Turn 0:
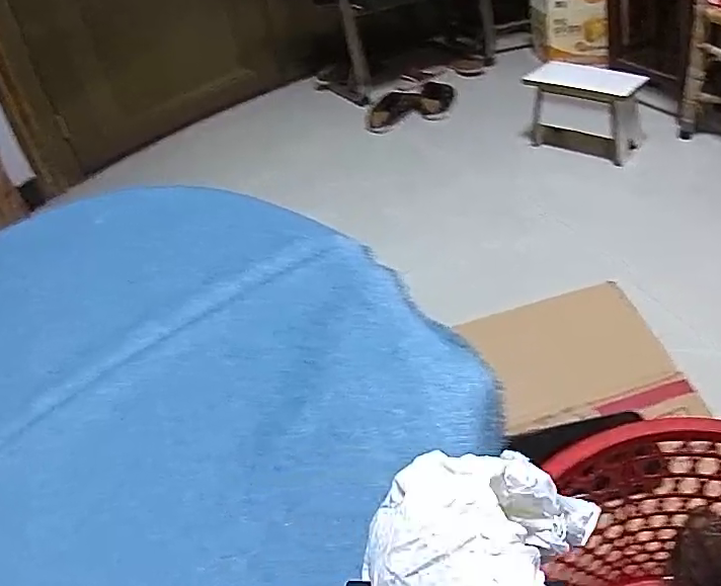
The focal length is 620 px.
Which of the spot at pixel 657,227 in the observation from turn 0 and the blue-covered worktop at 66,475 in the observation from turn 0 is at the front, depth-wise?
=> the blue-covered worktop at 66,475 in the observation from turn 0
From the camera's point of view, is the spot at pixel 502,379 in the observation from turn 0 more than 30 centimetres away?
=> yes
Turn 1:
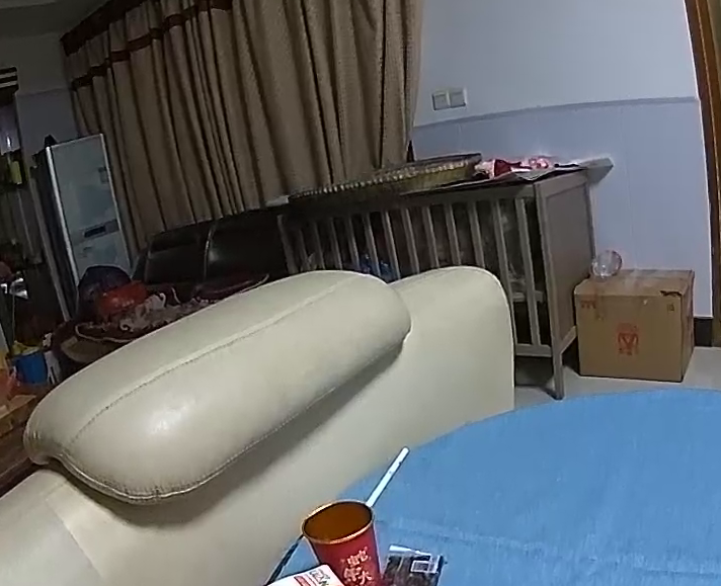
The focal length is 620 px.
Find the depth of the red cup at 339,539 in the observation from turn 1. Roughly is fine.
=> 52 centimetres
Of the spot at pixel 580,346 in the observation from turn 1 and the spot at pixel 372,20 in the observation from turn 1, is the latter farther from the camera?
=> yes
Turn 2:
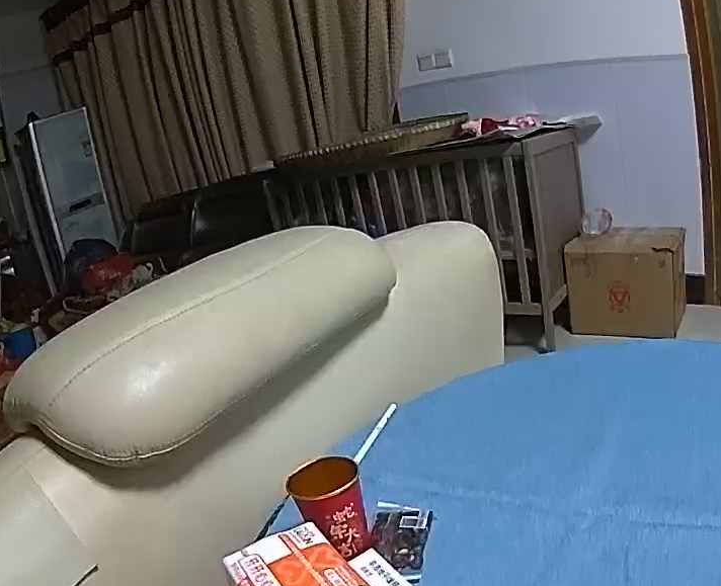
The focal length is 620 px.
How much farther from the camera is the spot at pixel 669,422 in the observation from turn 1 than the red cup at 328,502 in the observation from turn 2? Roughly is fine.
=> 24 centimetres
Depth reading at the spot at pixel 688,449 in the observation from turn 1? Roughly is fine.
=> 68 centimetres
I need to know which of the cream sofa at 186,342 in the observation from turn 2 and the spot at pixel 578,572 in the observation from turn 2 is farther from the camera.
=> the cream sofa at 186,342 in the observation from turn 2
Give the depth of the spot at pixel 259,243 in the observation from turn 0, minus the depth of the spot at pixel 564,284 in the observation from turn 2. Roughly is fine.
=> -193 centimetres
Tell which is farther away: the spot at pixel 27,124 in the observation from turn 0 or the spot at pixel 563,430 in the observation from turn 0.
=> the spot at pixel 27,124 in the observation from turn 0
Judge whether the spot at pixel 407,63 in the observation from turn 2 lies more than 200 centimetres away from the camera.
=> yes
